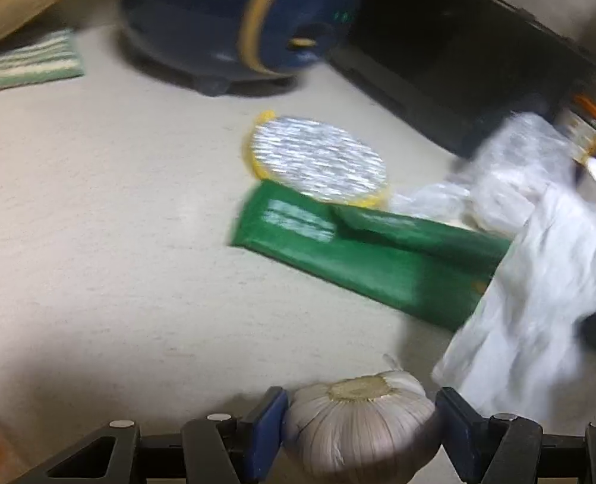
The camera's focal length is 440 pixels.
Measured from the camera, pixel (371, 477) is 10.9cm away.
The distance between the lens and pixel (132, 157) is 28.9cm.
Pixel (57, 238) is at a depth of 22.0cm.
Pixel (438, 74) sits 41.3cm from the camera.
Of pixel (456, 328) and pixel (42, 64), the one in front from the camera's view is pixel (456, 328).
